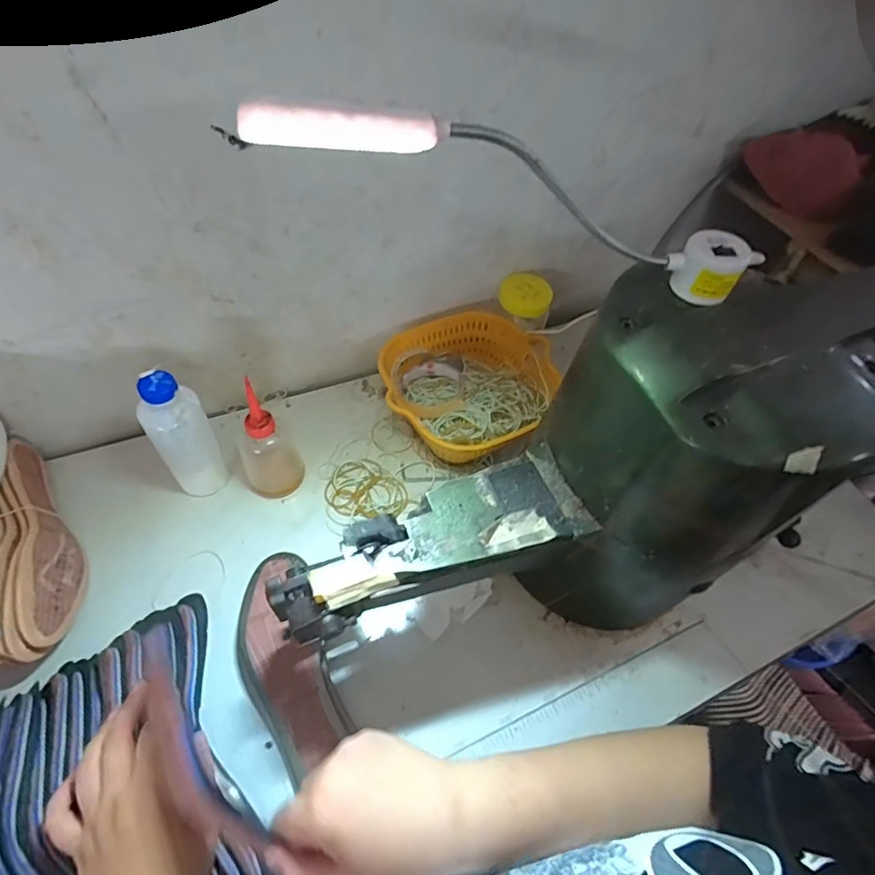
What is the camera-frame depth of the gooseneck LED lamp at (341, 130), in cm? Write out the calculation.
Opposite edges: (253, 103), (741, 277)
Physical span across the line of sight ≈ 27.8 cm
Span in the image = sqrt((741 - 253)^2 + (277 - 103)^2) = 518 px
Focal length ≈ 490 px
Distance from the camera = focal length * physical span / span in the image = 490 * 27.8 / 518 = 26.3 cm
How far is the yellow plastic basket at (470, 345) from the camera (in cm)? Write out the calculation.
Opposite edges: (389, 408), (548, 343)
Physical span across the line of sight ≈ 22.7 cm
Span in the image = sqrt((548 - 389)^2 + (408 - 343)^2) = 172 px
Distance from the camera = focal length * physical span / span in the image = 490 * 22.7 / 172 = 64.7 cm
